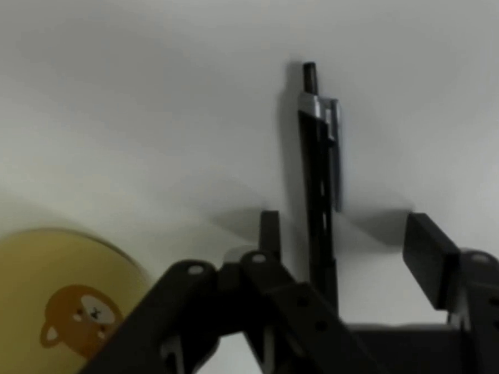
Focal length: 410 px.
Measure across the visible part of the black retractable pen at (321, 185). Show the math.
Real size ≈ 1.4 cm
Edge pixels: (305, 185), (340, 185)
Apparent size = 340 − 305 = 35 px
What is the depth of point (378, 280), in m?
0.184
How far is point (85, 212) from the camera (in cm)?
17.2
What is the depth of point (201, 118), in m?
0.155
